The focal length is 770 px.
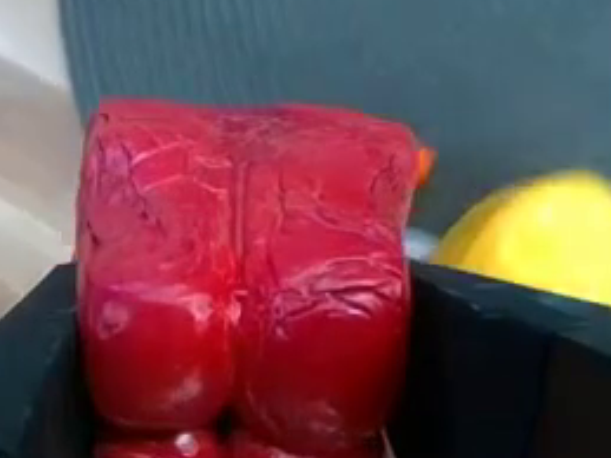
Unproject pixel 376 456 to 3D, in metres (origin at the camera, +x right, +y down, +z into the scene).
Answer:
(0.007, 0.025, 0.092)

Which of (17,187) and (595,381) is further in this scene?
(17,187)

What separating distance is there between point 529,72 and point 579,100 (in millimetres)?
17

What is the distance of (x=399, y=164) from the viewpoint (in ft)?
0.326

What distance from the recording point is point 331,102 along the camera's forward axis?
25.0cm

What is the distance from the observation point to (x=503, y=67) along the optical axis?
0.819 feet

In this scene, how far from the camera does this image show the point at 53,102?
251 mm

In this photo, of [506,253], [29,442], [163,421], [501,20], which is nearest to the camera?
[29,442]

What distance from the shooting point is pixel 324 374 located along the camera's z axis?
83mm

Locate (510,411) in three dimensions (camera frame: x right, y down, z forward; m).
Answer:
(0.017, 0.015, 0.072)

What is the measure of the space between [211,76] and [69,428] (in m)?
0.188

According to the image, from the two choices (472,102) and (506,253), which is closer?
(506,253)

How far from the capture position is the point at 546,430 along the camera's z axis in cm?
6.7

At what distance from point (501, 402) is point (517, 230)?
0.145 metres

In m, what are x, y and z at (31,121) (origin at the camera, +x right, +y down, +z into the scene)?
(-0.094, -0.037, 0.252)

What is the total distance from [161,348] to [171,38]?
0.190 m

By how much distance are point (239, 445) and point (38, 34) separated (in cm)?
20.5

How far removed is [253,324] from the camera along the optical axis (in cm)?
8.1

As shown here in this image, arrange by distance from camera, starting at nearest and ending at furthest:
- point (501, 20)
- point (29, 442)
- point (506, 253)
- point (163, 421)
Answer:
point (29, 442) < point (163, 421) < point (506, 253) < point (501, 20)

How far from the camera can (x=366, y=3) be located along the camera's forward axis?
248 millimetres

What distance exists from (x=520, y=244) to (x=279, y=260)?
14.0cm

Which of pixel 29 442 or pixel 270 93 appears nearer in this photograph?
pixel 29 442

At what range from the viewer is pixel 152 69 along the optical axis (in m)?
0.250
